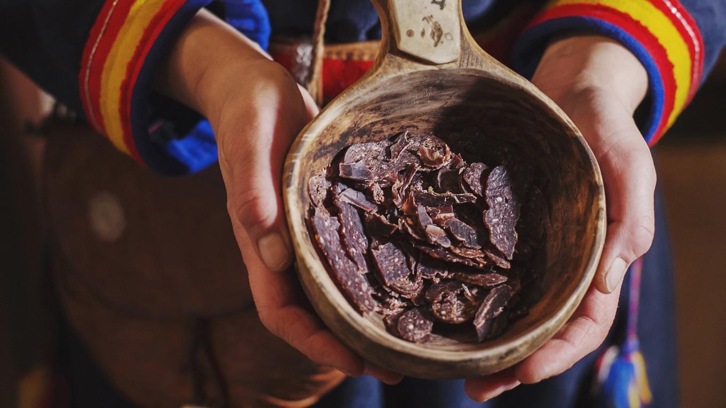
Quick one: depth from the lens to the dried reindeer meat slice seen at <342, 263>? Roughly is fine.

14 inches

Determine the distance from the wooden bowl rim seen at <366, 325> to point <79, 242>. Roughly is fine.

10 inches

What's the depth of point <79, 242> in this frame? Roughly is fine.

20 inches

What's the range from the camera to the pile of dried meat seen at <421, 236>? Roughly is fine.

15 inches

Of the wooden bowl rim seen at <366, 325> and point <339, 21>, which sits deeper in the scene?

point <339, 21>

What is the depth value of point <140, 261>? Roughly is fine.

19 inches

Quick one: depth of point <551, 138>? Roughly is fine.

15 inches

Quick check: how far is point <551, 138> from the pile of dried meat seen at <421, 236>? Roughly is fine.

3 inches

